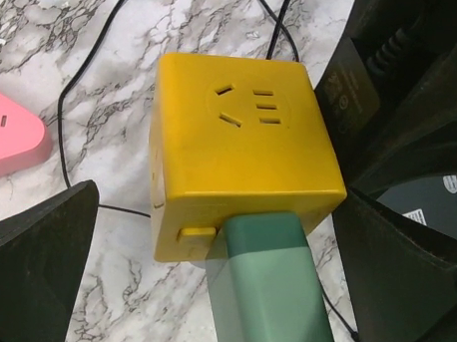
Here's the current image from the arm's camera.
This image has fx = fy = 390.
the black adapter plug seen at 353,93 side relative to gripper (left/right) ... right
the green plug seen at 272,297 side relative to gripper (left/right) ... right
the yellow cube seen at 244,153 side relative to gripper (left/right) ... right
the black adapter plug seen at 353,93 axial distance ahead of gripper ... 1.8 cm
